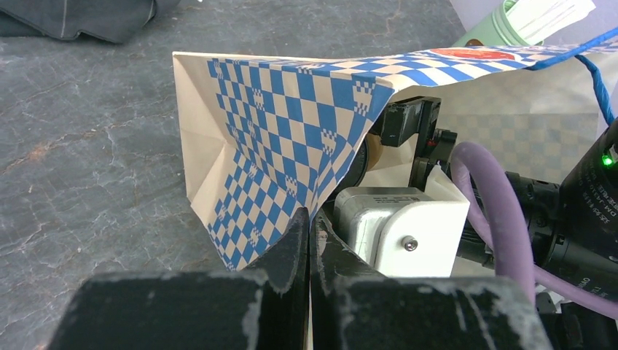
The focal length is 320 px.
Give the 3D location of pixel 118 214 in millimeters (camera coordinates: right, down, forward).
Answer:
(-197, 38, 314)

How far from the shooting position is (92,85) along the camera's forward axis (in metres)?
0.345

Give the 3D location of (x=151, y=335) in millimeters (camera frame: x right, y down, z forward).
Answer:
(-16, 15, 30)

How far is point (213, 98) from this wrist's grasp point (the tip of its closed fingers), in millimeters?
126

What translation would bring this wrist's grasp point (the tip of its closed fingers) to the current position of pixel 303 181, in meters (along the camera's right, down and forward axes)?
(-0.003, -0.016, 0.007)

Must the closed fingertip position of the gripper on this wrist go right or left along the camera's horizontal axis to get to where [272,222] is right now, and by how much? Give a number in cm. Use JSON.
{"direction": "left", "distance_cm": 2.3}

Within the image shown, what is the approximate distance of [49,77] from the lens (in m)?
0.329

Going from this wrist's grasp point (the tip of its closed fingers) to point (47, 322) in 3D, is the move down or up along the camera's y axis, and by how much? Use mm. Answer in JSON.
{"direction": "down", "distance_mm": 106}

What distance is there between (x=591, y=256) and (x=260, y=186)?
17.6 cm

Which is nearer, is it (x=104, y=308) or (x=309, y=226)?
(x=104, y=308)

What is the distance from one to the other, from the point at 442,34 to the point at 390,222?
0.739 meters

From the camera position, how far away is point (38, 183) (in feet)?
0.965

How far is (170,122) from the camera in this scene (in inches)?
14.54

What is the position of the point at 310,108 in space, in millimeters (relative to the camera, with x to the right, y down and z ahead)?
(-1, -28, 132)

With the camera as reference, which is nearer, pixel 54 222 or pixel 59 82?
pixel 54 222

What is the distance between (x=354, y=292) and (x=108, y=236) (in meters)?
0.343

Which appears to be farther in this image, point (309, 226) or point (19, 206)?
point (19, 206)

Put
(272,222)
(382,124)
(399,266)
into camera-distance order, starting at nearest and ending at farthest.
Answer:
(399,266) < (382,124) < (272,222)

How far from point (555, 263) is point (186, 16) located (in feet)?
1.580

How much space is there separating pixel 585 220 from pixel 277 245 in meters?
0.129

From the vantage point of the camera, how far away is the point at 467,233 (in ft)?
0.570

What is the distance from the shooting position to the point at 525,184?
0.561 feet

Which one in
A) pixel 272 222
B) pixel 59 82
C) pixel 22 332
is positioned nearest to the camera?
pixel 272 222

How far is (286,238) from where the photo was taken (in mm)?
104

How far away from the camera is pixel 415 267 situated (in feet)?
0.385

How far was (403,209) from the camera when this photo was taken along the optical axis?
4.43 inches

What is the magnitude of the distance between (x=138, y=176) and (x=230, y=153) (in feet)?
0.502
